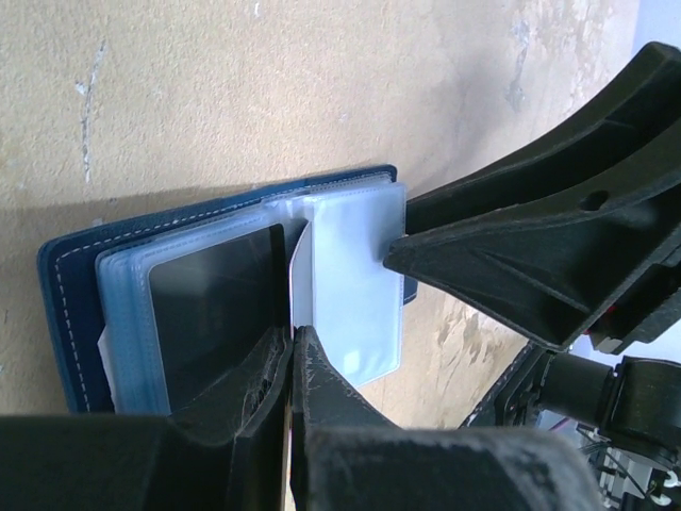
how far is pixel (31, 314) from pixel (428, 268) in real life
Round it. Tell me briefly. Answer: approx 14 cm
Which is the closer of the two, pixel (155, 60) or pixel (663, 306)? Tell me briefly. Answer: Pixel (155, 60) sits closer.
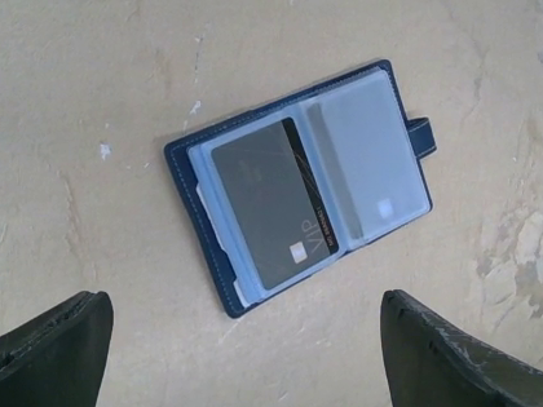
how far is pixel (104, 265) from pixel (246, 110) in real life
Round it. Tell me briefly. Answer: approx 11 cm
Which is the closer of the two, pixel (532, 384) or pixel (104, 265)? Tell me briefly. Answer: Pixel (532, 384) sits closer.
